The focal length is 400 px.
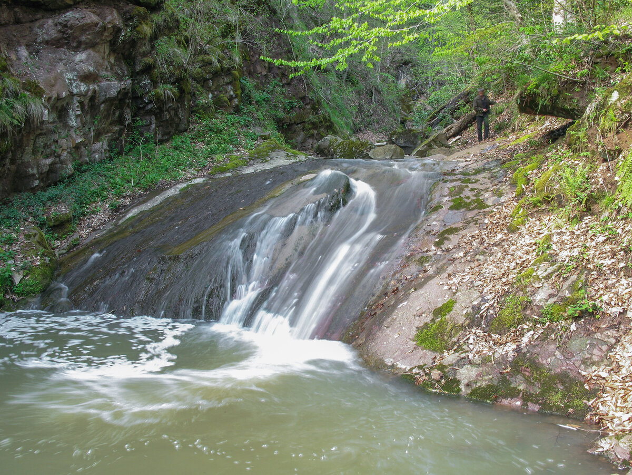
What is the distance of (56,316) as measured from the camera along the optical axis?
7.82 meters

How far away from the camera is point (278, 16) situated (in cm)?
1959

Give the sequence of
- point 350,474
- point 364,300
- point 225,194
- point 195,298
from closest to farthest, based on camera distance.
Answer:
point 350,474, point 364,300, point 195,298, point 225,194

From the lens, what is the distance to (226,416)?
383 cm

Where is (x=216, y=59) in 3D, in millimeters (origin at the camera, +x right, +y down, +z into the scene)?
(-3957, -7074, 16062)

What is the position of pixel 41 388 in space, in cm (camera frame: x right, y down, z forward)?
(-316, 174, 464)

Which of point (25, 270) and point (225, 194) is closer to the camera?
point (25, 270)

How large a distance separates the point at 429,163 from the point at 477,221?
4427 mm

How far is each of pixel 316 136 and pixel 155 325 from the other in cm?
1414

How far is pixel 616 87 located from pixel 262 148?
36.1ft

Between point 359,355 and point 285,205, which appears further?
point 285,205

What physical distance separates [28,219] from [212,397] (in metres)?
8.71

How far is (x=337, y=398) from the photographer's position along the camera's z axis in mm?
4266

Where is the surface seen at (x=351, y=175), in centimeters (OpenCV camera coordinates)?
(93, -166, 1076)

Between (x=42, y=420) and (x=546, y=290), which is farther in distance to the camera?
(x=546, y=290)

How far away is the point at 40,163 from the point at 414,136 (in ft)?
49.8

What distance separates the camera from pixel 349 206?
889 cm

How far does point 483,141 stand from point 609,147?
320 inches

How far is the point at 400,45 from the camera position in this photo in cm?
769

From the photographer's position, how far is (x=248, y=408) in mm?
3984

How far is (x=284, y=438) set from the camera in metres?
3.48

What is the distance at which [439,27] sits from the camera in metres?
17.8

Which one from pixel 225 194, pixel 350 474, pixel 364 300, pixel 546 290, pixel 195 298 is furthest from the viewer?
pixel 225 194
